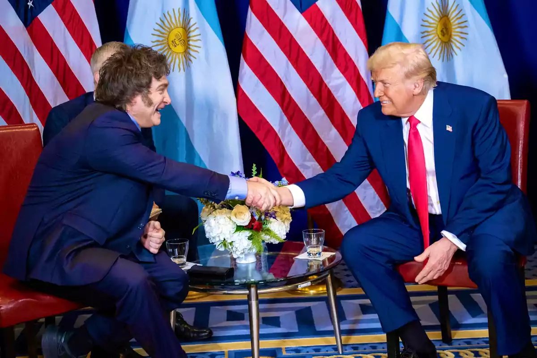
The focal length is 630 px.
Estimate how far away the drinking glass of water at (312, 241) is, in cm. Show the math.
Endpoints: (313, 228), (313, 257)
Real size ≈ 13.1 cm
Size in pixels = 257 - 228 = 29 px
Depth = focal length · real size / size in pixels = 630 · 13.1 / 29 = 284.6 cm
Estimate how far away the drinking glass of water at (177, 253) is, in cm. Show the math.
Endpoints: (181, 238), (181, 268)
Real size ≈ 13.0 cm
Size in pixels = 268 - 238 = 30 px
Depth = focal length · real size / size in pixels = 630 · 13.0 / 30 = 273.0 cm
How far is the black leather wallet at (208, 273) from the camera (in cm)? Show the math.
Endpoints: (188, 271), (233, 274)
Real size ≈ 18.5 cm
Size in pixels = √((233 - 188)² + (274 - 271)²) = 45 px
Depth = focal length · real size / size in pixels = 630 · 18.5 / 45 = 259.0 cm
